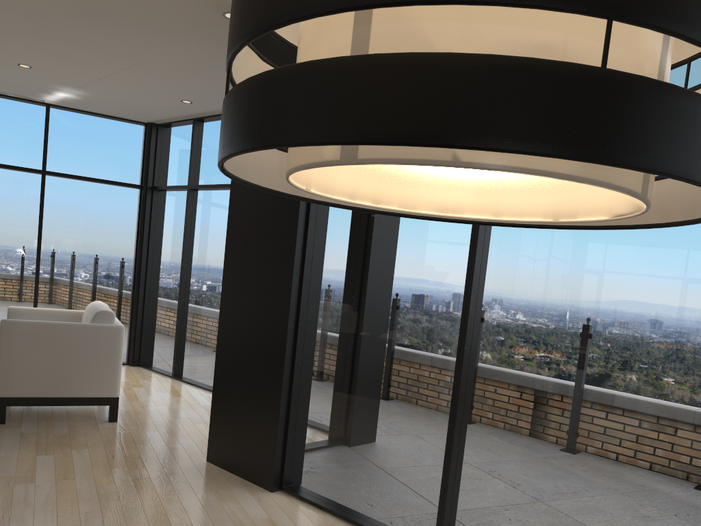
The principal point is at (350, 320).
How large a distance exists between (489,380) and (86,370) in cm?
312

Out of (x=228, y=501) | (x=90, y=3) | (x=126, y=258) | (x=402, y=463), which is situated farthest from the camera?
(x=126, y=258)

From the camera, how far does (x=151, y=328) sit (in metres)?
6.86

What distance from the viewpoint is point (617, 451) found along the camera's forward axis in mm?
2362

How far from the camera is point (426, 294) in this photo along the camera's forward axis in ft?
9.72

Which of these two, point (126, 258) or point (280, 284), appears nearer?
point (280, 284)

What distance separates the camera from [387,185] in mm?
653

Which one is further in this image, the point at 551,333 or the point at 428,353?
the point at 428,353

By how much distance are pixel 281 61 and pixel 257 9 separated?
3.26m

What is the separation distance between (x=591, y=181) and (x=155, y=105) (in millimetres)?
6123

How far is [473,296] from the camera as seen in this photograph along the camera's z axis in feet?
9.03

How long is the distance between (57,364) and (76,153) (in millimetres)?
3101

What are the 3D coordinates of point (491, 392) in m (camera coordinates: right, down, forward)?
(0.64, 0.32, 2.72)

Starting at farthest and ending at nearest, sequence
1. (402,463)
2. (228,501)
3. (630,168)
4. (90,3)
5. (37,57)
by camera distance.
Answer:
(37,57) > (90,3) > (228,501) > (402,463) > (630,168)

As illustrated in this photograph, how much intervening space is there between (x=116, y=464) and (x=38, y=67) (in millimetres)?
3440

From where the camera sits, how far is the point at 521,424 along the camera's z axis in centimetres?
263

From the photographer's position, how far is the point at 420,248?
2988 mm

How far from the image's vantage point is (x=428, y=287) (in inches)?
116

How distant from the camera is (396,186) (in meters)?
0.65

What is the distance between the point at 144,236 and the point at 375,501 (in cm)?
475

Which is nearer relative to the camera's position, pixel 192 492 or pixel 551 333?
pixel 551 333

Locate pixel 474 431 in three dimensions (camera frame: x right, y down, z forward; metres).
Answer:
(0.57, 0.51, 2.78)

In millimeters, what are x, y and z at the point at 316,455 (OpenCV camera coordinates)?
(-194, 766, 3454)
